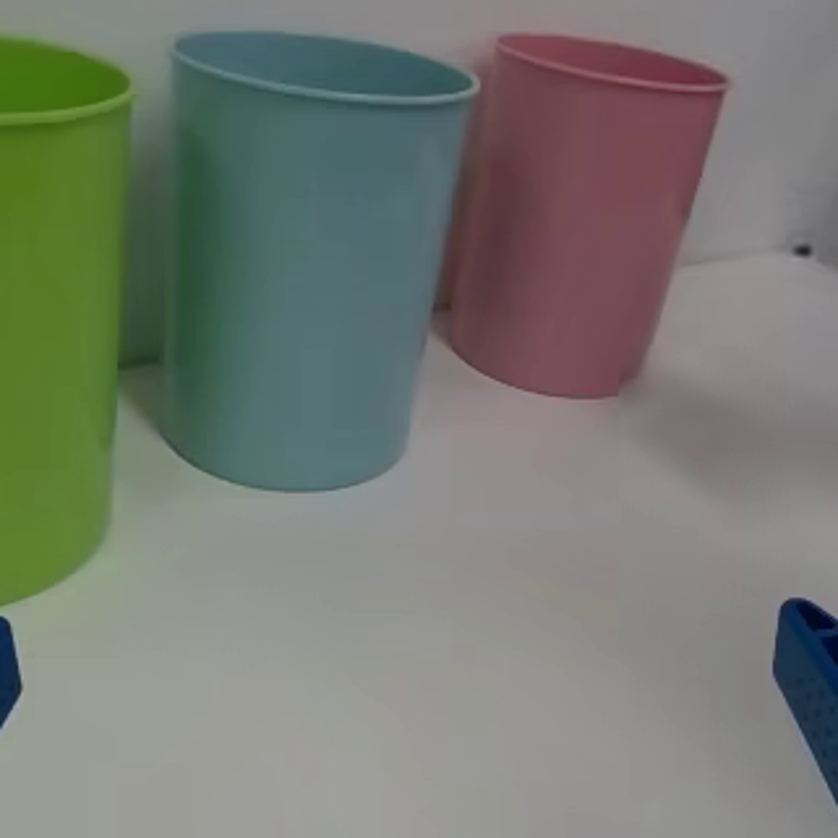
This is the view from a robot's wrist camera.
Toward the pink bin seen at (580, 197): must the light blue bin seen at (306, 220) shift left or right in the frame? right
Quick check: is the light blue bin seen at (306, 220) less than 30 cm wide? yes
if the fingers only open to 30 cm, is the pink bin seen at (580, 197) narrow enough for them? yes
